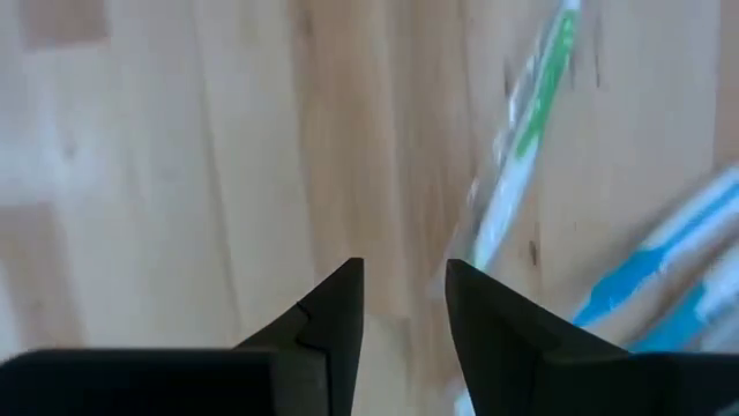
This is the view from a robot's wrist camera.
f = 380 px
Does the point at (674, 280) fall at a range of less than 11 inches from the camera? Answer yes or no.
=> yes
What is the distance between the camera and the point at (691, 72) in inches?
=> Approximately 5.8 inches.
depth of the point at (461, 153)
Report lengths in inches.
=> It's 6.4 inches away.
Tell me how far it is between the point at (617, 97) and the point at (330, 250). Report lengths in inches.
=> 5.4 inches or so.
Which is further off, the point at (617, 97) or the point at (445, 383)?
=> It's the point at (445, 383).
